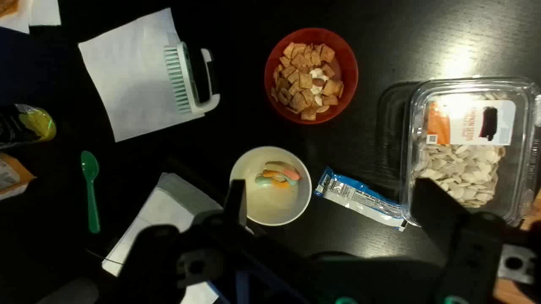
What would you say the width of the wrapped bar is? 39 millimetres
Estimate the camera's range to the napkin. 503 millimetres
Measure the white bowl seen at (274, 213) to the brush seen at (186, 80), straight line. 234 millimetres
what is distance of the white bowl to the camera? 458 millimetres
